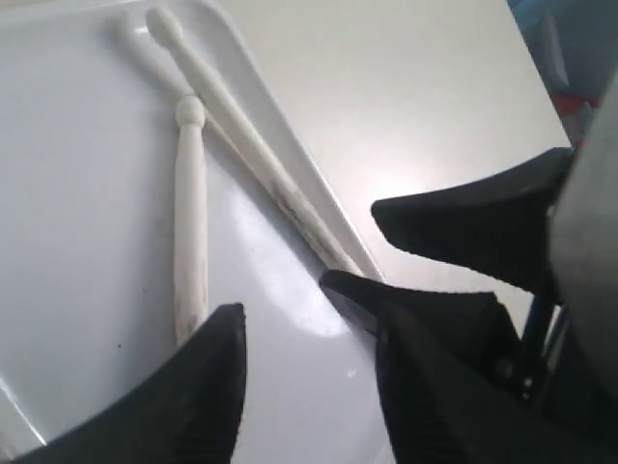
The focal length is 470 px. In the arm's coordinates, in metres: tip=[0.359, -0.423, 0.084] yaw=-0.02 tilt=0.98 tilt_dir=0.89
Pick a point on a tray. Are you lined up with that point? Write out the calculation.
Tray: at (88, 145)
Going straight down, the gripper lands at: (139, 356)
Offset right in the image ≈ -0.033 m
Offset up in the image ≈ 0.081 m
Image right, in the arm's axes = (cos(yaw), sin(yaw)) = (cos(-0.02), sin(-0.02)) = (1.000, -0.020)
Image up, in the arm's axes = (-sin(yaw), cos(yaw)) = (0.020, 1.000)
Move = offset right × image right + offset up × image up = -0.033 × (1.000, -0.020) + 0.081 × (0.020, 1.000) = (-0.031, 0.082) m
Goal = tip + move = (0.359, -0.423) + (-0.031, 0.082) = (0.328, -0.341) m
Distance to move = √((-0.031)² + 0.082²) = 0.088 m
Lined up (within 0.02 m)? 0.088 ≥ 0.02, so no
